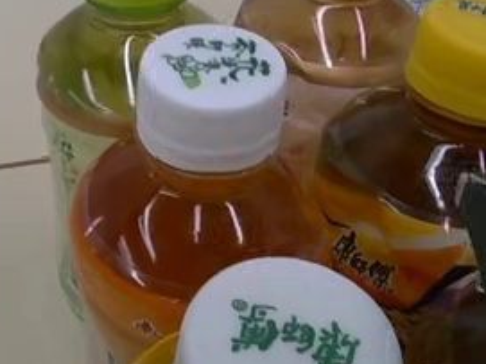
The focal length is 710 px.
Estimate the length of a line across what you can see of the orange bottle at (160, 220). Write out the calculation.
True span ≈ 5.5 cm
Endpoints: (72, 231), (312, 203)
Span in pixels = √((312 − 72)² + (231 − 203)²) = 242 px
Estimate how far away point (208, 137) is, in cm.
13.0
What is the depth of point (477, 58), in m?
0.143
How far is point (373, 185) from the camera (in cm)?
16.3
